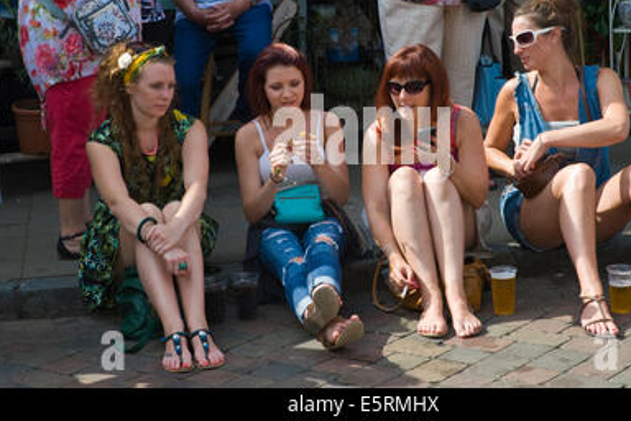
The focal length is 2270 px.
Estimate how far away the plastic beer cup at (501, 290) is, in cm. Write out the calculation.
Opposite edges: (502, 265), (507, 315)
Real span ≈ 19.8 cm
Apparent span = √((507 − 502)² + (315 − 265)²) = 50 px
Distance = focal length × real span ÷ apparent span = 2270 × 19.8 ÷ 50 = 898.9 cm
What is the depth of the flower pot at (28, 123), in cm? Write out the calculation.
Opposite edges: (25, 99), (36, 155)
Real span ≈ 32.5 cm
Apparent span = √((36 − 25)² + (155 − 99)²) = 57 px
Distance = focal length × real span ÷ apparent span = 2270 × 32.5 ÷ 57 = 1294.3 cm
